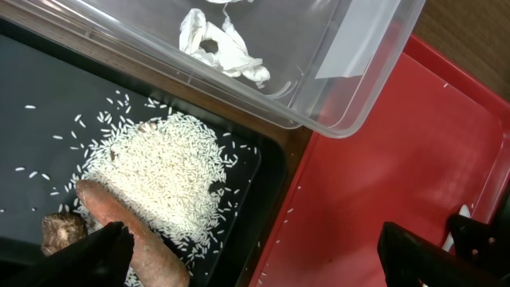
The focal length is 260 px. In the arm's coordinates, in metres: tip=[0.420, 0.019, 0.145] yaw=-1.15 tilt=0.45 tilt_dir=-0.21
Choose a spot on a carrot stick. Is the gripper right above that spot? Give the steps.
Carrot stick: at (151, 254)
Where the gripper would land: (209, 164)
Gap right in the picture ≈ -0.050 m
Gap up in the picture ≈ -0.068 m
Picture right, in the arm's axes = (cos(yaw), sin(yaw)) = (cos(-1.15), sin(-1.15)) = (0.408, -0.913)
Picture up, in the arm's axes = (-sin(yaw), cos(yaw)) = (0.913, 0.408)
Move = gap right × picture right + gap up × picture up = -0.050 × (0.408, -0.913) + (-0.068) × (0.913, 0.408) = (-0.082, 0.018) m
New position = tip + move = (0.420, 0.019) + (-0.082, 0.018) = (0.338, 0.037) m
Length of the move = √((-0.082)² + 0.018²) = 0.084 m
Lined up (within 0.02 m)? 0.084 ≥ 0.02, so no
